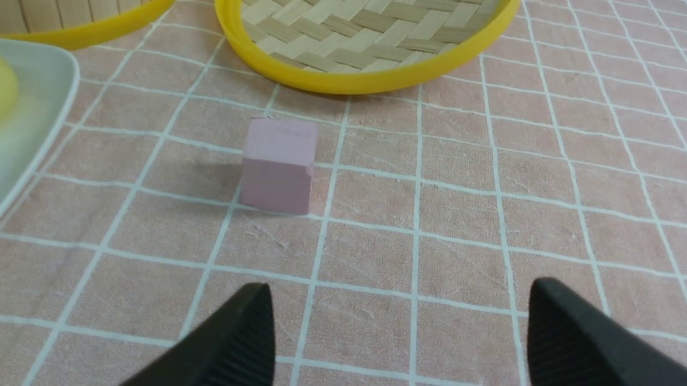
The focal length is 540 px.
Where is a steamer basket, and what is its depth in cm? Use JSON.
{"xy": [349, 23], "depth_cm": 40.6}
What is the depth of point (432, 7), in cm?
39.6
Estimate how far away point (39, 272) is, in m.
0.240
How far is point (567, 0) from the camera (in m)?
0.536
